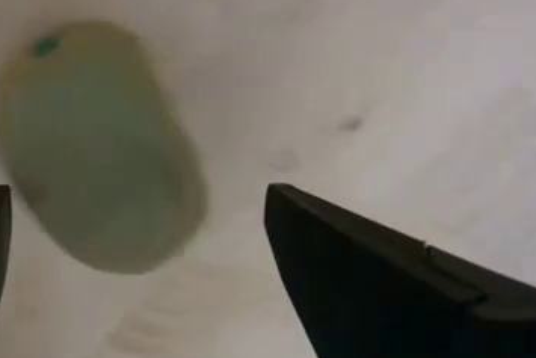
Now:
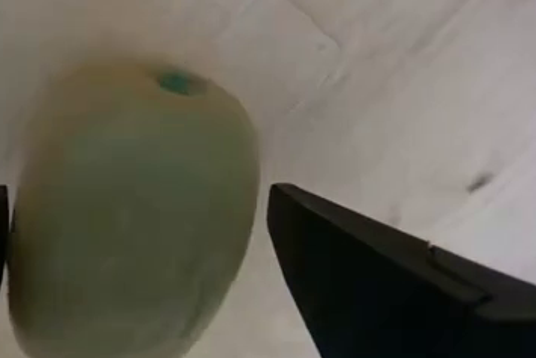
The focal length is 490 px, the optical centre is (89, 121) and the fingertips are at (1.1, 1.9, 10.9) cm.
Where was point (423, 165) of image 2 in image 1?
[307, 112]
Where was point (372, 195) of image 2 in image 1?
[267, 137]
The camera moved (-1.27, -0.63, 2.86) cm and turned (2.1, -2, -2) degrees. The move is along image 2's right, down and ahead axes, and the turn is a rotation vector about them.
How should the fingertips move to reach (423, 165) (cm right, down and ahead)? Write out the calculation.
Same point in image 1: (307, 112)
Lens distortion: small
Without the rotation = (307, 112) rotated by (-2.1, 2, 2) degrees = (328, 138)
Parallax in x = 328 − 423 = -95 px
Pixels from centre = 328 − 89 = 239 px
Depth = (focal length × move right − pixels from centre × move ahead) ÷ parallax = (490 × (-1.27) − 239 × 2.86) ÷ (-95) = (-622.3 − 683.54) ÷ (-95) = -1305.84 ÷ (-95) = 13.7 cm
Right of the camera = (x − centre x) × depth ÷ focal length = (423 − 89) × 13.7 ÷ 490 = 9.3 cm
Down from the camera = (y − centre y) × depth ÷ focal length = (165 − 121) × 13.7 ÷ 490 = 1.2 cm
Offset = (right, down, depth) − fingertips = (9.3, 1.2, 13.7) − (1.1, 1.9, 10.9) = (8.2, -0.7, 2.8) cm
Would closing now pinch that exact spot? no
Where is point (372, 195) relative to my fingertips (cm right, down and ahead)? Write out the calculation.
Same point in image 1: (267, 137)
Lens distortion: small
Without the rotation = (267, 137) rotated by (-2.1, 2, 2) degrees = (286, 162)
Parallax in x = 286 − 372 = -86 px
Pixels from centre = 286 − 89 = 197 px
Depth = (focal length × move right − pixels from centre × move ahead) ÷ parallax = (490 × (-1.27) − 197 × 2.86) ÷ (-86) = (-622.3 − 563.42) ÷ (-86) = -1185.72 ÷ (-86) = 13.8 cm
Right of the camera = (x − centre x) × depth ÷ focal length = (372 − 89) × 13.8 ÷ 490 = 8.0 cm
Down from the camera = (y − centre y) × depth ÷ focal length = (195 − 121) × 13.8 ÷ 490 = 2.1 cm
Offset = (right, down, depth) − fingertips = (8.0, 2.1, 13.8) − (1.1, 1.9, 10.9) = (6.9, 0.2, 2.9) cm
Would closing now pinch that exact spot? no
